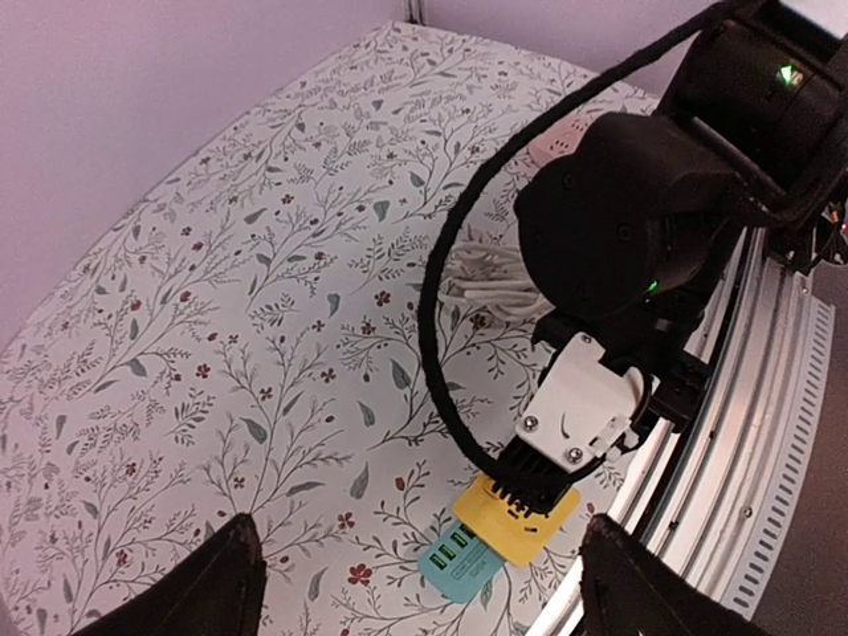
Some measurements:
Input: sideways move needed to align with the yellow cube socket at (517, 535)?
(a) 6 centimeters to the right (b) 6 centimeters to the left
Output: a
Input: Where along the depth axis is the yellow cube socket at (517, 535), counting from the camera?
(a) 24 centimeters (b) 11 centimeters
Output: a
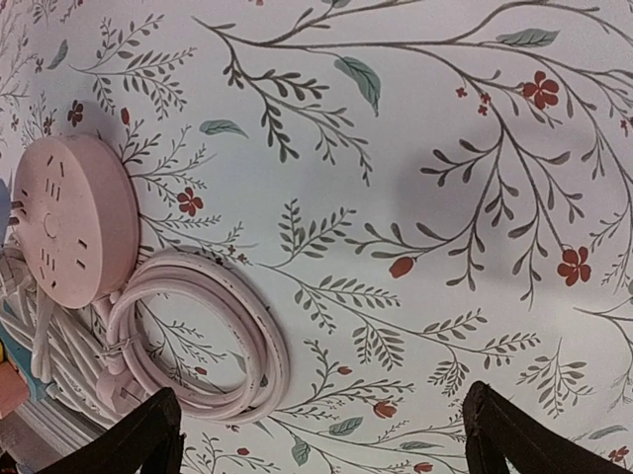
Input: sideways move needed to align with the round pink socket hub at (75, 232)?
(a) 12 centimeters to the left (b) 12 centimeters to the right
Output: a
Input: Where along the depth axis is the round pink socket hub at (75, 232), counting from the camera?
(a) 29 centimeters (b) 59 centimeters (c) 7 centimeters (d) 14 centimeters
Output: d
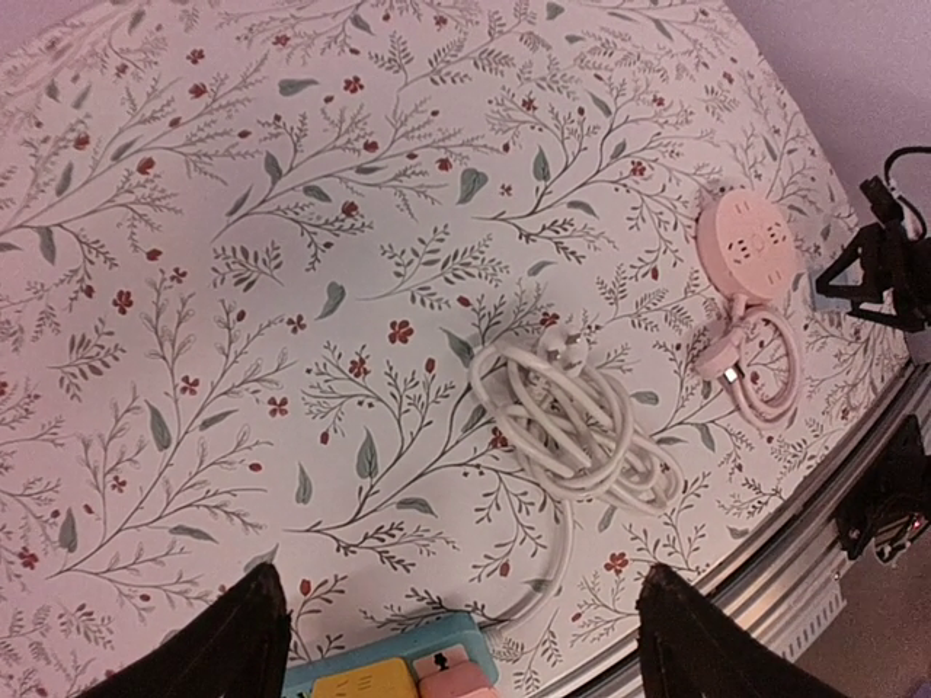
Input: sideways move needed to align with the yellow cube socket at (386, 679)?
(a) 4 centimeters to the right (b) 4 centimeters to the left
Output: b
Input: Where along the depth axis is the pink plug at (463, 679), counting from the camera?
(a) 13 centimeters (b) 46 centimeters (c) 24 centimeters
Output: c
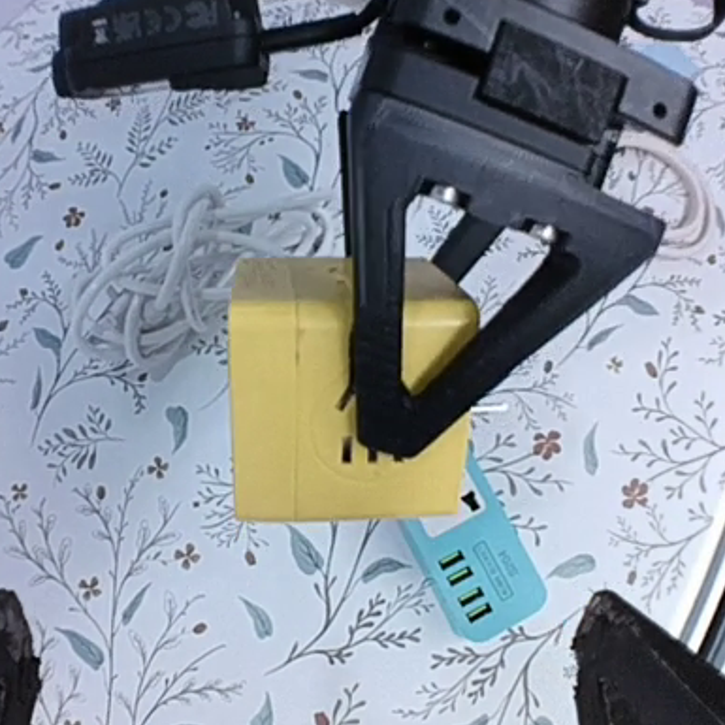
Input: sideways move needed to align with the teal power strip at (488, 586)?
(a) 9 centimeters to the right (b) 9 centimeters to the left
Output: a
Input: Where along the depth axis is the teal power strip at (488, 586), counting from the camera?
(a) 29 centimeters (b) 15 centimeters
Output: a
